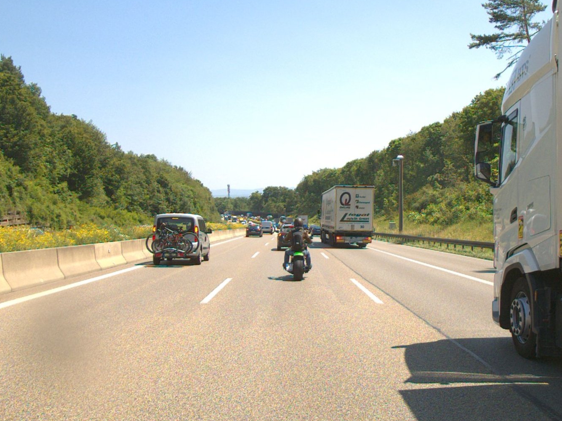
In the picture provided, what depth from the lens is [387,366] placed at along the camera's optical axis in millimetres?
7455

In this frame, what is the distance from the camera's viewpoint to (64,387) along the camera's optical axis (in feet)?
21.1

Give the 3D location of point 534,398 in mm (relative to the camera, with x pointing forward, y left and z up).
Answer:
(6070, -2299, -1624)

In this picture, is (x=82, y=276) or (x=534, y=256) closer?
(x=534, y=256)

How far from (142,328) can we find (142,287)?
269 inches

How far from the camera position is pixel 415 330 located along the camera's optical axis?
390 inches

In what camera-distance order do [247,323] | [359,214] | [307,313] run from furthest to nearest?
[359,214] > [307,313] > [247,323]

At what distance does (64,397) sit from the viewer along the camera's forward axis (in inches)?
240

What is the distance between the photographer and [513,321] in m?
8.31

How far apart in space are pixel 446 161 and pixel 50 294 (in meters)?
62.4

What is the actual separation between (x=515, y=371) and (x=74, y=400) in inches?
175

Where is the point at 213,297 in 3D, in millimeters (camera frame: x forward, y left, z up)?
(14297, 1420, -1752)

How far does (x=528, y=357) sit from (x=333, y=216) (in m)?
38.8

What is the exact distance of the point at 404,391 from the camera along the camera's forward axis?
6347 mm

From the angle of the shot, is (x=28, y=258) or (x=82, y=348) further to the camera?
(x=28, y=258)

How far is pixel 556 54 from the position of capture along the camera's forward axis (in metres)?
6.99

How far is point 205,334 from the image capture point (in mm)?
9611

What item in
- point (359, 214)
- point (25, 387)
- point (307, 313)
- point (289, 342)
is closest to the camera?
point (25, 387)

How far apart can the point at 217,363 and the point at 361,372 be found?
1597 millimetres

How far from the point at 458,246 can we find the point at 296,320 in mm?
32022

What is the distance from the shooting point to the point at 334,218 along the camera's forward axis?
1738 inches

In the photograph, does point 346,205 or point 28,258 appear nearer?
point 28,258

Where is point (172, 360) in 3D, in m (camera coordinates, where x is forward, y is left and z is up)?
(7.73, 1.22, -1.62)
